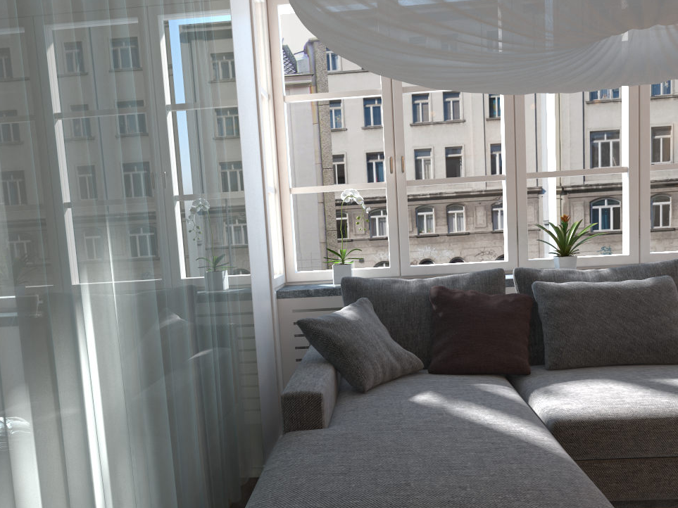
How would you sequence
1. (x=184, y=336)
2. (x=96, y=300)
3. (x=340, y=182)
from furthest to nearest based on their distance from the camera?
(x=340, y=182)
(x=184, y=336)
(x=96, y=300)

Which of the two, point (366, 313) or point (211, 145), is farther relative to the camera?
point (366, 313)

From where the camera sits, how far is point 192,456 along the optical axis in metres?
1.82

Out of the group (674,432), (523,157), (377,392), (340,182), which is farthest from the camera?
(340,182)

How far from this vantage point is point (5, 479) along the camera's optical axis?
37.0 inches

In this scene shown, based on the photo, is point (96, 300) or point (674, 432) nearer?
point (96, 300)

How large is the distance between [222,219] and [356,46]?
3.83 ft

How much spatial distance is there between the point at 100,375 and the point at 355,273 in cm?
251

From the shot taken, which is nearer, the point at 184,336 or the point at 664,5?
the point at 664,5

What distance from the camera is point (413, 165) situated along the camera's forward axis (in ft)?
194

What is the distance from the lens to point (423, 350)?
295cm

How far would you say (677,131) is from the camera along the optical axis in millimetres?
47139

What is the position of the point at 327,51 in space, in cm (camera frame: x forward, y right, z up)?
(6059, -113, 1907)

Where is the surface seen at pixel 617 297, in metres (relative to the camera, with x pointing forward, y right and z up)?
(2.86, 1.28, -0.20)

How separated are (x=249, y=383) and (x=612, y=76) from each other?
1.81 metres

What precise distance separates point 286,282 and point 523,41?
2719 mm

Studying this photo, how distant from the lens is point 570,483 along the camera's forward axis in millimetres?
1585

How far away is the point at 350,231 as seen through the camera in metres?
61.2

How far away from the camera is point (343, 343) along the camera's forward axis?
2.64 metres

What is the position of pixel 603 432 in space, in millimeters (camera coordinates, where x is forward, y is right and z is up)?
(2150, 933, -628)

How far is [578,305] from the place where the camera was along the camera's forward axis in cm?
285

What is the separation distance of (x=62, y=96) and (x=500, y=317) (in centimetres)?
217

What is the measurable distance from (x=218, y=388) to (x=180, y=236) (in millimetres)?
599
